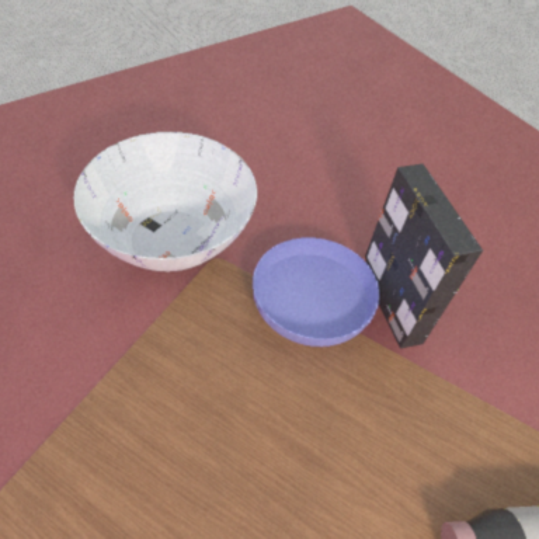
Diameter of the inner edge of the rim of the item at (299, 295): 0.12 m
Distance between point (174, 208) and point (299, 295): 0.18 m
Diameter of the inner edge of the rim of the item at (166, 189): 0.17 m
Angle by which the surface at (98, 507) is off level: 0°
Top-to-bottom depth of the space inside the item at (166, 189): 0.07 m
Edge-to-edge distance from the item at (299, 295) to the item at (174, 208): 0.04 m
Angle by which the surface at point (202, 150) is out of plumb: 22°
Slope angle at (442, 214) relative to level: 0°
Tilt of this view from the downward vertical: 38°
